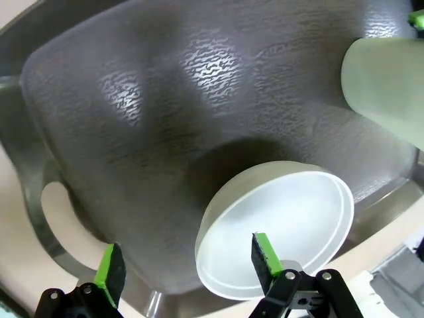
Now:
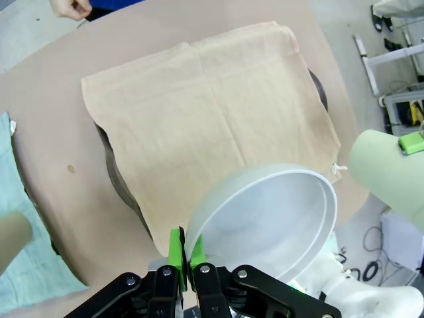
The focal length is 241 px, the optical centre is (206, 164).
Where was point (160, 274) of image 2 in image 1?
on the gripper
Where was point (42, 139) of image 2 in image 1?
out of view
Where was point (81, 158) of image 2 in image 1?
out of view
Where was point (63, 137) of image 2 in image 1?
out of view
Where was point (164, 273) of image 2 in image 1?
on the gripper
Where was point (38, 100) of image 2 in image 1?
out of view
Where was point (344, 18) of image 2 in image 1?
out of view
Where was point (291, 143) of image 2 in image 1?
[393, 158]
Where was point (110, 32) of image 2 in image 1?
out of view
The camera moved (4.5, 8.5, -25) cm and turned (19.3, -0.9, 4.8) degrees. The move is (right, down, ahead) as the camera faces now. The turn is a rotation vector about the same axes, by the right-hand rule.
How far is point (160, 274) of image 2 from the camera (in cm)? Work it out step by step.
Same point in image 1: it moves with the camera, so can't triangulate
Depth ≈ 9.9 cm
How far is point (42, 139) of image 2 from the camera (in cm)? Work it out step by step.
Same point in image 1: out of view, so can't triangulate
Depth ≈ 36.3 cm
